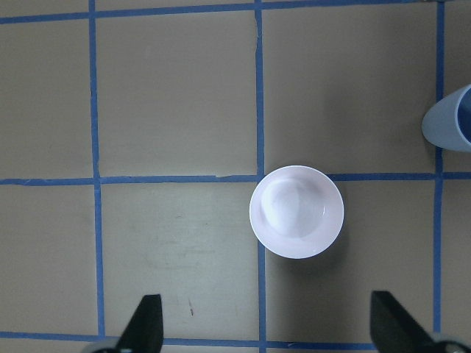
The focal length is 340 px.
tool tip to the cup at x=447, y=121, in tool frame
Roughly is fine. Say it as you would aloud.

right twenty-two centimetres, then up nine centimetres, then forward twenty-three centimetres

